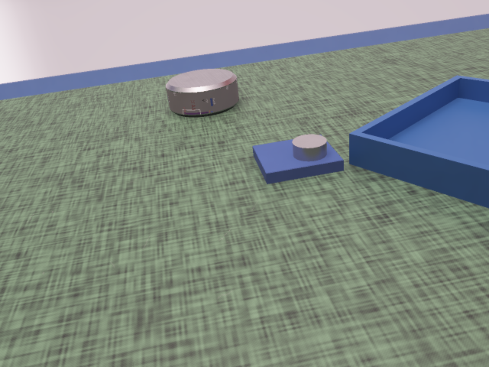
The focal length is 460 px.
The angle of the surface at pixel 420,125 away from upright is 89°.
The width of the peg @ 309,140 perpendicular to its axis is 0.029 meters.
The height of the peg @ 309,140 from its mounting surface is 0.012 meters.
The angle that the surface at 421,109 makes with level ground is 90°.
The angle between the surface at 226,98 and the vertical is 0°.
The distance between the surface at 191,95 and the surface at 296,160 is 0.183 meters.
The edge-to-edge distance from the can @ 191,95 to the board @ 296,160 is 0.123 meters.
